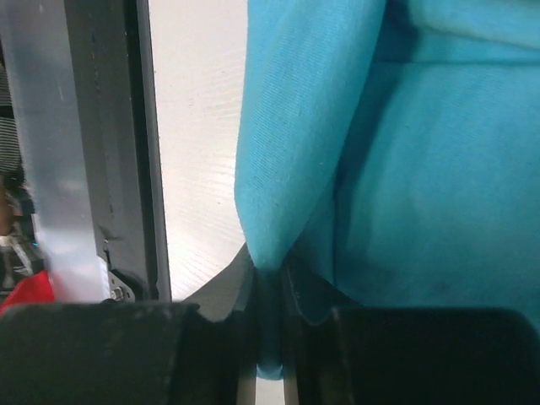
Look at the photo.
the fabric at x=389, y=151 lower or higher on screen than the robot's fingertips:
higher
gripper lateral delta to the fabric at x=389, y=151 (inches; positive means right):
+1.6
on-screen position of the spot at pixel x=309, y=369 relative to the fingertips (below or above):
below
